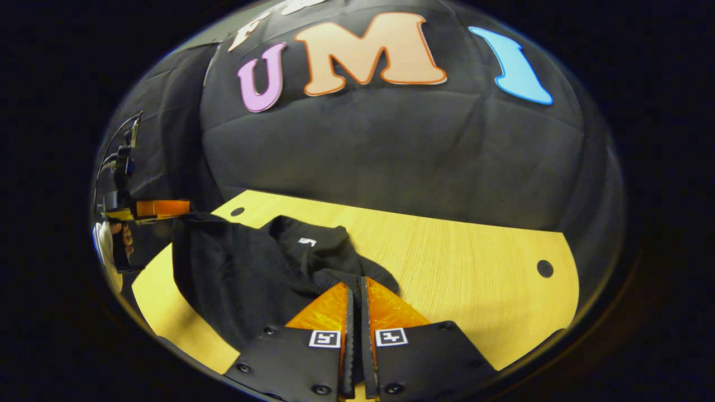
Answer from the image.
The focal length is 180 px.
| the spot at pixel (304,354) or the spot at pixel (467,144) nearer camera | The spot at pixel (304,354) |
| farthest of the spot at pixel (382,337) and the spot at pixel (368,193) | The spot at pixel (368,193) |
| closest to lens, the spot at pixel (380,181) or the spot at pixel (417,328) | The spot at pixel (417,328) |
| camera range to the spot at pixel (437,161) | 14.9 in |
